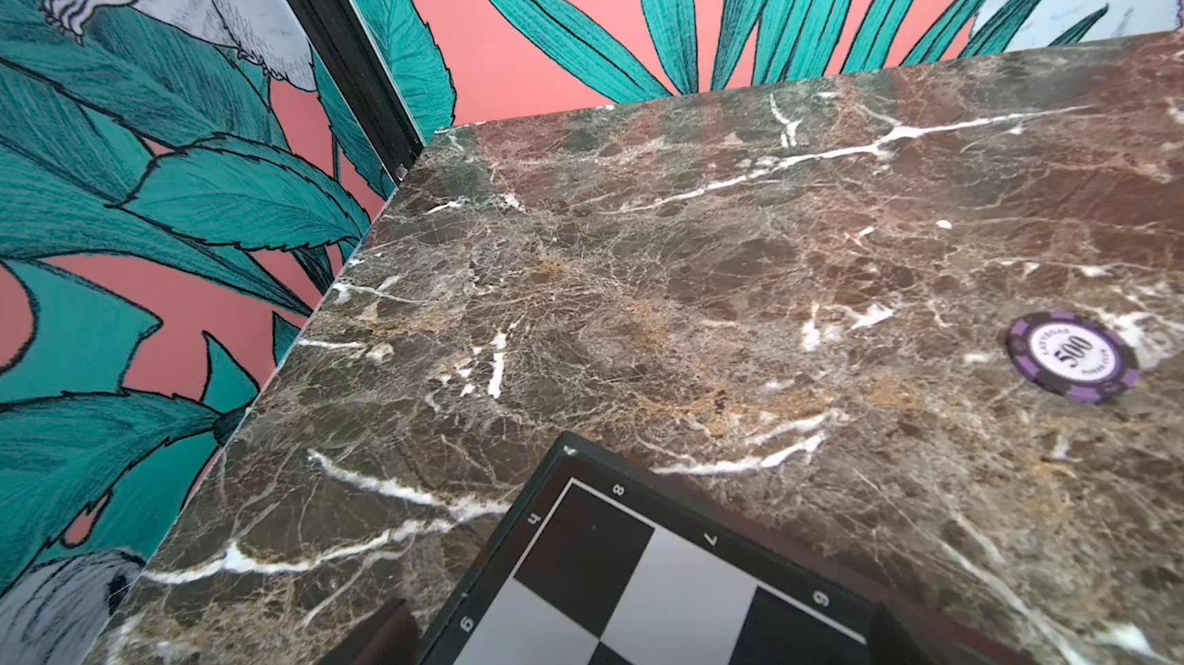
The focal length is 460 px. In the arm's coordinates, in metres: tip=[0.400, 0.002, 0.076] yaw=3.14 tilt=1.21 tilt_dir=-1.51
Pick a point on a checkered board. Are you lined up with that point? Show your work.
Checkered board: pixel (633, 639)
Spot straight below the gripper: (660, 657)
Offset right in the picture ≈ -0.007 m
Offset up in the picture ≈ 0.004 m
Picture right, in the arm's axes = (cos(yaw), sin(yaw)) = (cos(3.14), sin(3.14)) = (-1.000, 0.002)
Picture up, in the arm's axes = (-sin(yaw), cos(yaw)) = (-0.002, -1.000)
Move = offset right × picture right + offset up × picture up = -0.007 × (-1.000, 0.002) + 0.004 × (-0.002, -1.000) = (0.007, -0.004) m
Target = tip + move = (0.400, 0.002) + (0.007, -0.004) = (0.407, -0.002) m
Length of the move = √(0.007² + (-0.004)²) = 0.008 m
Lined up (within 0.02 m)? 0.008 < 0.02, so yes
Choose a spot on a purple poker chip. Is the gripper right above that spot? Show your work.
Purple poker chip: pixel (1075, 357)
Spot straight below the gripper: (660, 657)
Offset right in the picture ≈ 0.162 m
Offset up in the picture ≈ 0.091 m
Picture right, in the arm's axes = (cos(yaw), sin(yaw)) = (cos(3.14), sin(3.14)) = (-1.000, 0.002)
Picture up, in the arm's axes = (-sin(yaw), cos(yaw)) = (-0.002, -1.000)
Move = offset right × picture right + offset up × picture up = 0.162 × (-1.000, 0.002) + 0.091 × (-0.002, -1.000) = (-0.162, -0.091) m
Target = tip + move = (0.400, 0.002) + (-0.162, -0.091) = (0.238, -0.089) m
Length of the move = √((-0.162)² + (-0.091)²) = 0.186 m
Lined up (within 0.02 m)? 0.186 ≥ 0.02, so no
